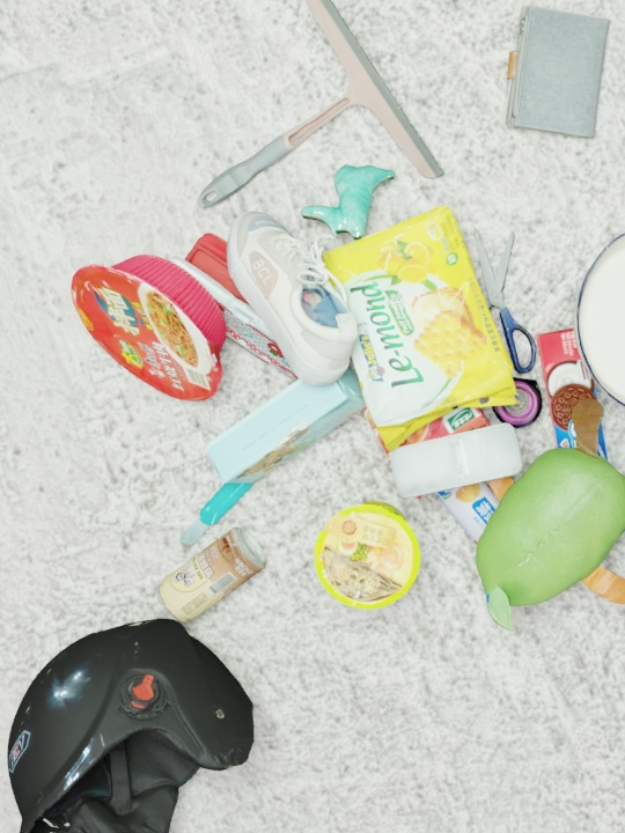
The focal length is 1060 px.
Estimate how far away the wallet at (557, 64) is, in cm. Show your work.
Opposite edges: (565, 11), (549, 133)
Real size across the view ~ 13.5 cm
Apparent size = sqrt((565 - 549)**2 + (133 - 11)**2) = 123 px
Depth = focal length * real size / apparent size = 1060 * 13.5 / 123 = 116.3 cm
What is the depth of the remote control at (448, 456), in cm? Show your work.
Opposite edges: (392, 475), (519, 446)
Real size across the view ~ 13.7 cm
Apparent size = sqrt((519 - 392)**2 + (475 - 446)**2) = 130 px
Depth = focal length * real size / apparent size = 1060 * 13.7 / 130 = 111.7 cm
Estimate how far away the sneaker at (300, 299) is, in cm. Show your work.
Opposite edges: (238, 218), (345, 371)
Real size across the view ~ 19.7 cm
Apparent size = sqrt((345 - 238)**2 + (371 - 218)**2) = 187 px
Depth = focal length * real size / apparent size = 1060 * 19.7 / 187 = 111.7 cm
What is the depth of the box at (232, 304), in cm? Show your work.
Opposite edges: (194, 241), (289, 374)
Real size across the view ~ 18.0 cm
Apparent size = sqrt((289 - 194)**2 + (374 - 241)**2) = 163 px
Depth = focal length * real size / apparent size = 1060 * 18.0 / 163 = 117.1 cm
